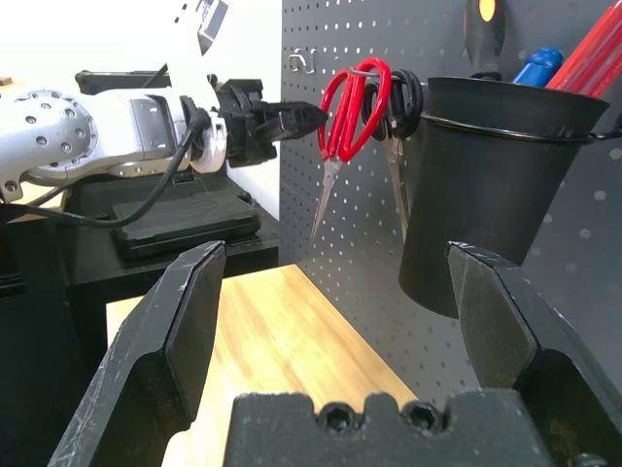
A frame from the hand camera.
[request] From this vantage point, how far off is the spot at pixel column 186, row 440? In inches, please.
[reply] 13.5
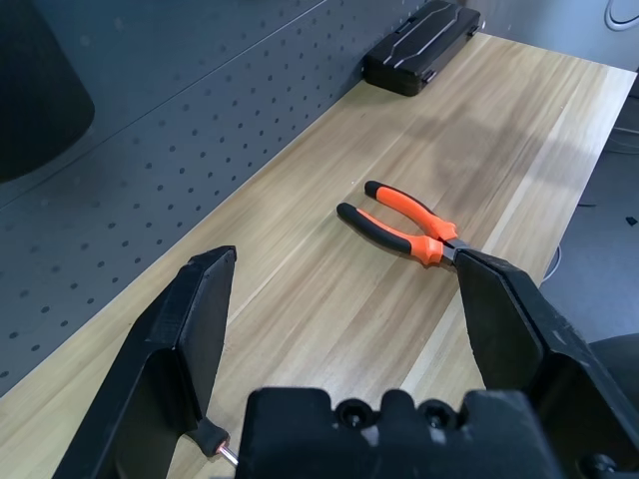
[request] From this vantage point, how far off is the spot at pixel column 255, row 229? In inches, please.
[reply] 14.5
